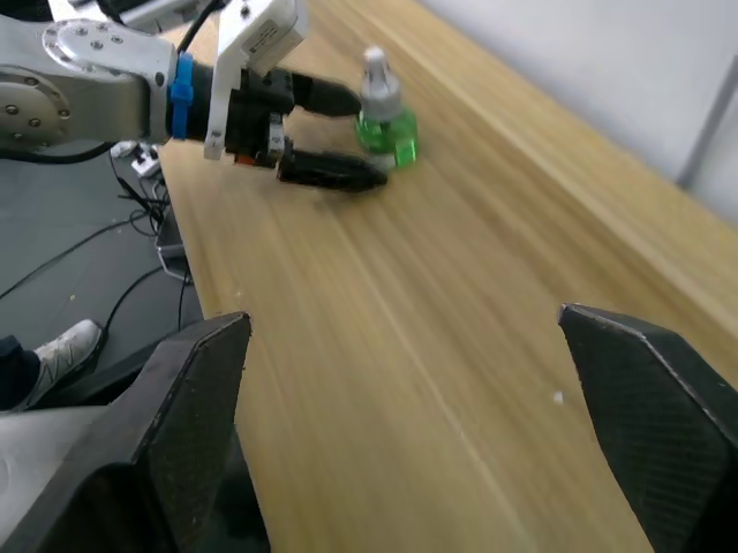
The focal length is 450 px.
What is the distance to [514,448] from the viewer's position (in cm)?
19.8

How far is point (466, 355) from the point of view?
226mm

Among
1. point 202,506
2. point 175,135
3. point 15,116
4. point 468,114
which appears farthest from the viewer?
point 468,114

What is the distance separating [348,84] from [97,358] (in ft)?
3.171

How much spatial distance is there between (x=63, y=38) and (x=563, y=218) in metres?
0.291

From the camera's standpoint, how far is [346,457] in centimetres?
20.7

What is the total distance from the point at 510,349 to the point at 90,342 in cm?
109.6

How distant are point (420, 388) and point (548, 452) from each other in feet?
0.206

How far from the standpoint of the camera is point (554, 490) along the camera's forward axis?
0.187m

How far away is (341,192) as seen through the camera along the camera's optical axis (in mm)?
308

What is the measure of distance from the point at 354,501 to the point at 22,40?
0.273m

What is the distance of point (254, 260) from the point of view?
0.936 feet

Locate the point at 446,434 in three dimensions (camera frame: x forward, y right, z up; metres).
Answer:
(0.206, 0.035, -0.073)

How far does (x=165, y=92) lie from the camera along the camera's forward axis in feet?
0.826

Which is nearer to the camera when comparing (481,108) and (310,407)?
(310,407)

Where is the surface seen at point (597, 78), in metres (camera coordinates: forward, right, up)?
(0.316, 0.163, 0.141)

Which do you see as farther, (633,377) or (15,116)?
(15,116)

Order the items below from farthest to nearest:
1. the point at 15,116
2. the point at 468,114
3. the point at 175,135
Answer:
the point at 468,114
the point at 175,135
the point at 15,116

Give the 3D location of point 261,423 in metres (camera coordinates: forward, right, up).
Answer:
(0.221, -0.054, -0.073)

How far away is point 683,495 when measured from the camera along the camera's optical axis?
6.4cm

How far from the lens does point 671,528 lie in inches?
2.59

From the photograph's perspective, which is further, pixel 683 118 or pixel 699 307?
pixel 683 118

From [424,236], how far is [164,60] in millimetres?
182
